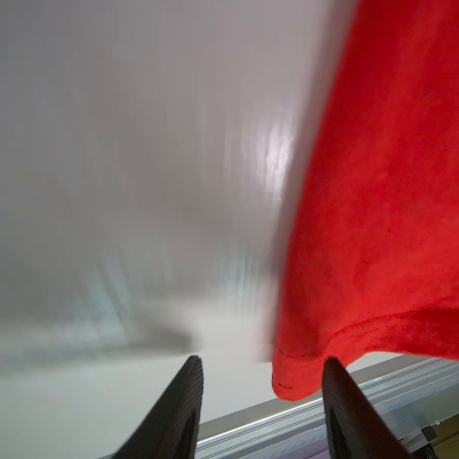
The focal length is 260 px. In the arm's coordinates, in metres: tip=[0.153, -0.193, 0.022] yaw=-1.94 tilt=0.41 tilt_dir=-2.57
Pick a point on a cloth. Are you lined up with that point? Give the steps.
Cloth: pixel (458, 217)
Where the gripper would land: (240, 325)
Error right in the image ~ 0.077 m
Error up in the image ~ 0.045 m
Image right, in the arm's axes = (cos(yaw), sin(yaw)) = (cos(-1.94), sin(-1.94)) = (-0.361, -0.933)
Image up, in the arm's axes = (-sin(yaw), cos(yaw)) = (0.933, -0.361)
Move = error right * image right + error up * image up = 0.077 * (-0.361, -0.933) + 0.045 * (0.933, -0.361) = (0.014, -0.088) m
New position = tip + move = (0.153, -0.193) + (0.014, -0.088) = (0.167, -0.281) m
Distance to move = sqrt(0.014**2 + (-0.088)**2) = 0.089 m
Lined up (within 0.02 m)? 0.089 >= 0.02, so no
